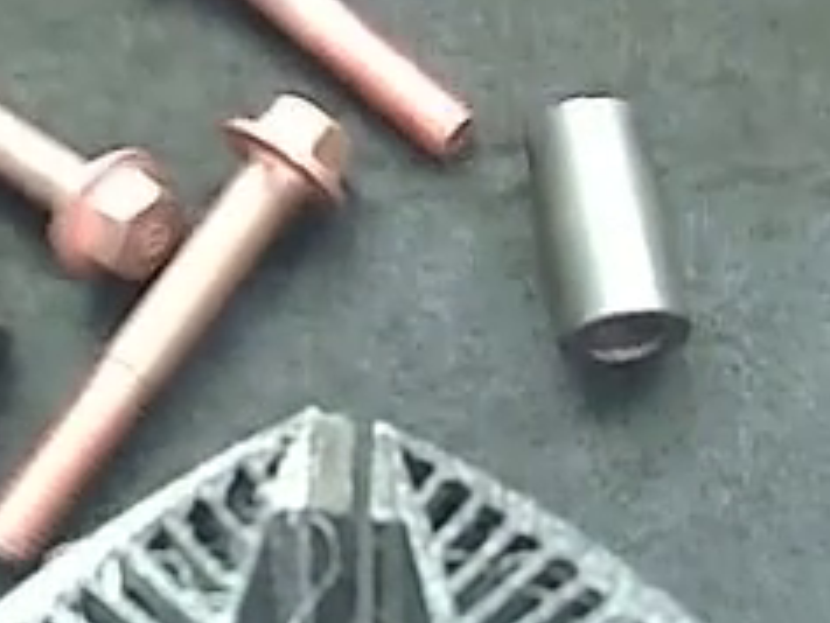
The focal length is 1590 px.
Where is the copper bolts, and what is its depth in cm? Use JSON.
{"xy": [306, 12], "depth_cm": 25.4}
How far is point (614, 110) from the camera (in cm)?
23.3
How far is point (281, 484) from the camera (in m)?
0.122
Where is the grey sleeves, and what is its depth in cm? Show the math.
Pixel: (600, 229)
Endpoints: (574, 95), (628, 363)
Apparent size = sqrt((628 - 574)^2 + (363 - 95)^2) = 273 px
Actual size ≈ 4.0 cm
Depth = focal length * actual size / apparent size = 1590 * 4.0 / 273 = 23.3 cm
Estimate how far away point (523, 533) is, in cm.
11.7
